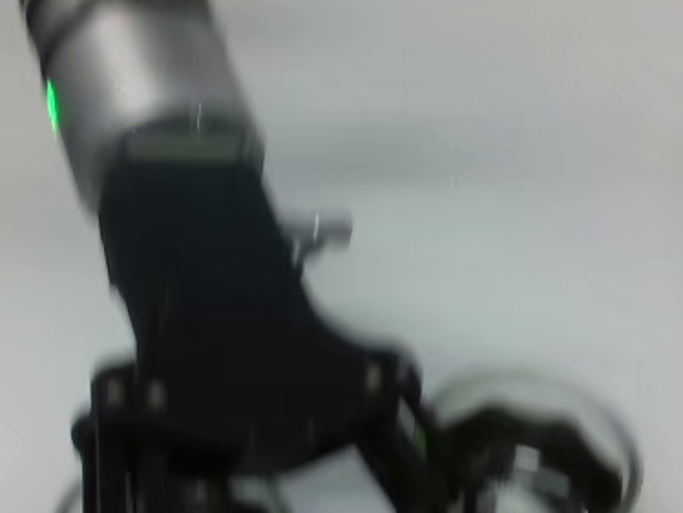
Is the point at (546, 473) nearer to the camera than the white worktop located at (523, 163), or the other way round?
point at (546, 473)
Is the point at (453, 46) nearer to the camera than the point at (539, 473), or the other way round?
point at (539, 473)
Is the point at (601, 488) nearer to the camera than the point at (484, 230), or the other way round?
point at (601, 488)
